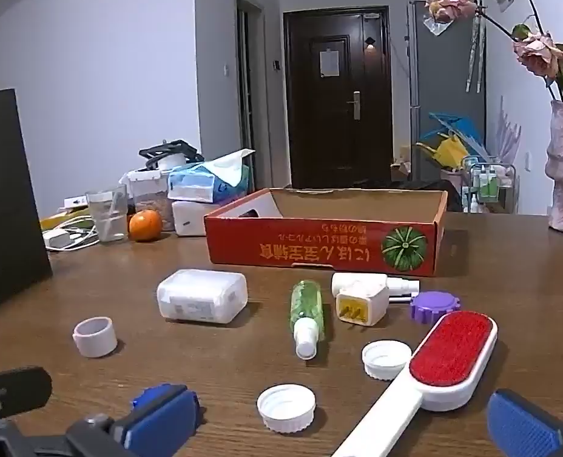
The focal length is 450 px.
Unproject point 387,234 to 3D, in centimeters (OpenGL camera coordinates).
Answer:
(13.1, -0.6, -55.0)

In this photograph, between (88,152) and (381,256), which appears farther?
(88,152)

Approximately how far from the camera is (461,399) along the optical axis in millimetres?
285

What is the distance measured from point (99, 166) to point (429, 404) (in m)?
3.439

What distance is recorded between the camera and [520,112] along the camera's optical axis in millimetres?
2009

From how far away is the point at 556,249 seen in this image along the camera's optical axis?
0.614m

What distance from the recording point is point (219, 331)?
45.6 centimetres

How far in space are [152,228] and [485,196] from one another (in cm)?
177.7

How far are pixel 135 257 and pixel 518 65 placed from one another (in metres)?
2.137

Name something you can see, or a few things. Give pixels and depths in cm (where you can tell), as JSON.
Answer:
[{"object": "green spray bottle", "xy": [309, 312], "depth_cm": 42.2}, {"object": "red lint brush", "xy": [418, 391], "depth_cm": 29.1}, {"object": "white-and-yellow plug", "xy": [361, 304], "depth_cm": 43.2}, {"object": "red cardboard tray", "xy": [324, 251], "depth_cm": 59.1}, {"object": "tape roll", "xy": [94, 336], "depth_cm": 41.7}, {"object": "purple cap", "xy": [433, 306]}]

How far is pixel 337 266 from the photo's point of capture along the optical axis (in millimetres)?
592

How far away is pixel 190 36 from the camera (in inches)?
115.28

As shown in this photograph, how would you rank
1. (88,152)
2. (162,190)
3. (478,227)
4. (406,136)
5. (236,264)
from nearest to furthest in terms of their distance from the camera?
(236,264)
(478,227)
(162,190)
(88,152)
(406,136)

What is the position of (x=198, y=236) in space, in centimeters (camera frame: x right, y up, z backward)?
(-15.3, -1.3, -82.9)

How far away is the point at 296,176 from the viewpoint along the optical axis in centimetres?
524.0

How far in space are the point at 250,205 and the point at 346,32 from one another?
4528 millimetres

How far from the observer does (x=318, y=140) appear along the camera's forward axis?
507.2 cm

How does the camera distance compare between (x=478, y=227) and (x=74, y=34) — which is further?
(x=74, y=34)
